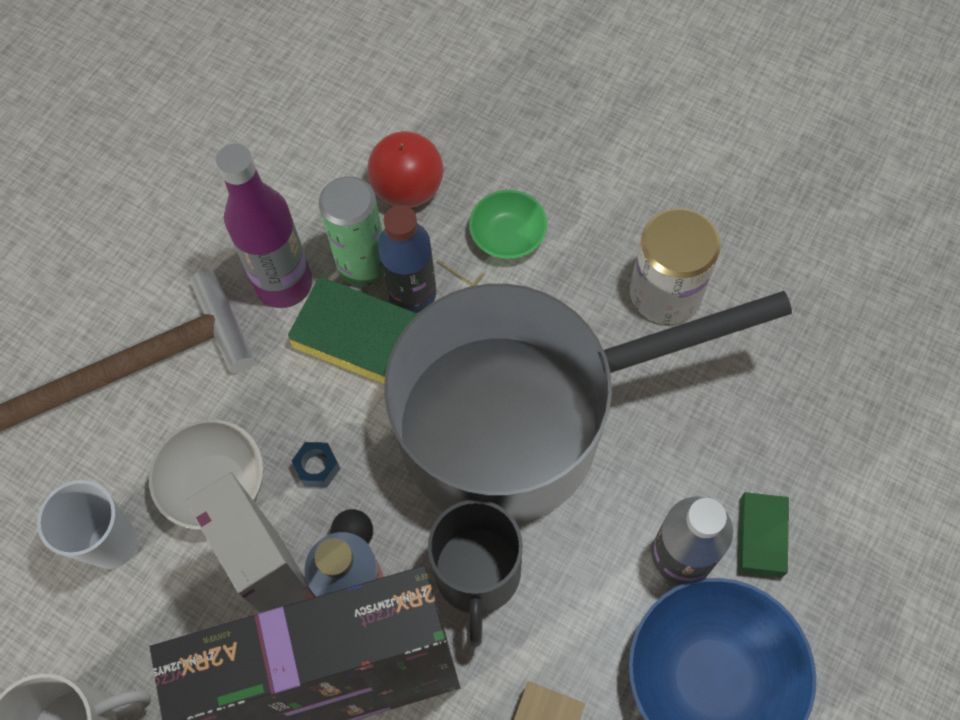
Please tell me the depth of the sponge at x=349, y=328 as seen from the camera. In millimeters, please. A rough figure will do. It's about 1103 millimetres away.
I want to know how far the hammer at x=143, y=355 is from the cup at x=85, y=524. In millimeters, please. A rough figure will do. approx 173 millimetres
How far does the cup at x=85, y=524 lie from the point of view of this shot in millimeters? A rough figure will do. Roughly 1035 millimetres from the viewpoint.
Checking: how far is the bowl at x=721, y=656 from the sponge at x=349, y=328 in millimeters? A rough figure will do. Somewhere around 465 millimetres.
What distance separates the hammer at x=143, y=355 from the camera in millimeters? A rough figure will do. Roughly 1101 millimetres.
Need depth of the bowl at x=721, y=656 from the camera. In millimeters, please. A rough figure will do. Roughly 998 millimetres from the viewpoint.
